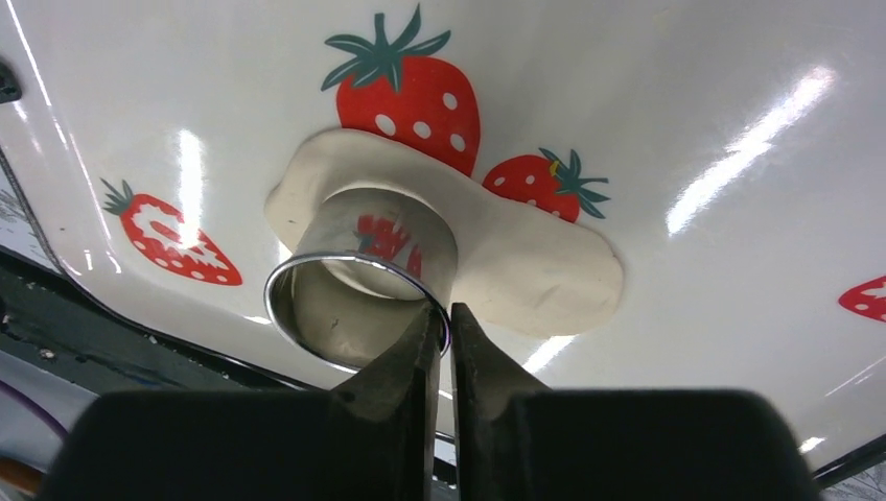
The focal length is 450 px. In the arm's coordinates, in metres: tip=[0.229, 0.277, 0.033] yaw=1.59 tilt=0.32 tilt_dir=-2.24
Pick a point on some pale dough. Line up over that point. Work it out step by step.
Pale dough: at (539, 268)
Going straight down, the gripper lands at: (461, 267)
Offset right in the image ~ 0.028 m
Offset up in the image ~ 0.004 m
Image right, in the arm's axes = (cos(yaw), sin(yaw)) = (cos(1.59), sin(1.59)) = (-0.019, 1.000)
Image up, in the arm's axes = (-sin(yaw), cos(yaw)) = (-1.000, -0.019)
Move = offset right * image right + offset up * image up = 0.028 * (-0.019, 1.000) + 0.004 * (-1.000, -0.019) = (-0.005, 0.028) m
Goal = tip + move = (0.229, 0.277) + (-0.005, 0.028) = (0.224, 0.305) m
Length of the move = sqrt((-0.005)**2 + 0.028**2) = 0.028 m
Lined up to begin with (within 0.02 m)? 0.028 >= 0.02, so no
